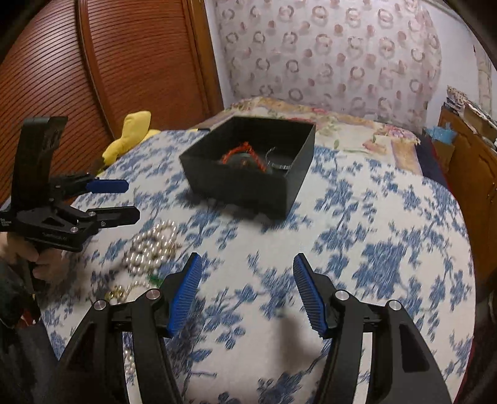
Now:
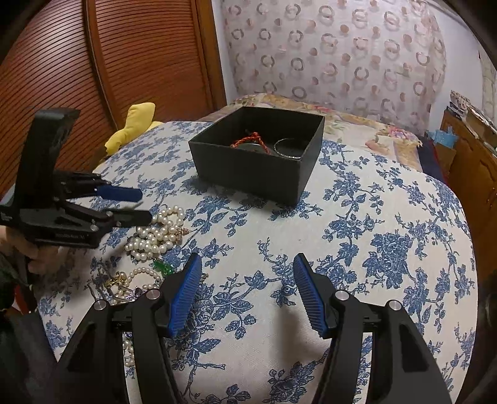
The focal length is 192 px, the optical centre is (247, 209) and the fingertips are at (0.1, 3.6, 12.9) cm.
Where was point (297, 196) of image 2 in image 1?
[287, 208]
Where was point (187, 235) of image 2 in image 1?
[180, 249]
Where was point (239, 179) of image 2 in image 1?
[230, 191]
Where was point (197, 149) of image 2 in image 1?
[187, 163]
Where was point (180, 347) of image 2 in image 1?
[174, 357]
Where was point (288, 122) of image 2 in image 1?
[279, 131]
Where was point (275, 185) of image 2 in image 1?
[264, 198]
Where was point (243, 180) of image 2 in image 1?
[233, 192]
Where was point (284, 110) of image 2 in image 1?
[273, 119]
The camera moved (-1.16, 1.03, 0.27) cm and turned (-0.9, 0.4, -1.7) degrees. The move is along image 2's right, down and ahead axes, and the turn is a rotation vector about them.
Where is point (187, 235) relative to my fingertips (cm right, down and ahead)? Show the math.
Same point in image 1: (180, 249)
Lens distortion: small
Without the rotation = (180, 249) rotated by (0.9, -0.4, 1.7) degrees = (178, 244)
Parallax in x = 178 - 187 = -9 px, too small to triangulate
Estimated depth ≈ 18.5 cm
Right of the camera ≈ -6.0 cm
Down from the camera ≈ 2.6 cm
Offset = (right, down, depth) - fingertips = (-6.0, 2.6, 18.5) - (0.1, 3.6, 12.9) = (-6.1, -1.0, 5.6) cm
If I closed now, would that point be between the fingertips? no
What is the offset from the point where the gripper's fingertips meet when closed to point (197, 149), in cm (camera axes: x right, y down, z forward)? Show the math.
Same point in image 1: (187, 163)
Lens distortion: small
Without the rotation = (187, 163) rotated by (0.9, -0.4, 1.7) degrees = (187, 158)
Parallax in x = 187 - 197 = -10 px
Pixels from centre = 187 - 247 = -60 px
Depth = (focal length · move right - pixels from centre · move ahead) / parallax = (192 · (-1.16) - (-60) · 0.27) / (-10) = (-222.72 - (-16.2)) / (-10) = -206.52 / (-10) = 20.7 cm
Right of the camera ≈ -5.8 cm
Down from the camera ≈ -6.9 cm
Offset = (right, down, depth) - fingertips = (-5.8, -6.9, 20.7) - (0.1, 3.6, 12.9) = (-5.9, -10.5, 7.8) cm
If I closed now, would that point be between the fingertips? no
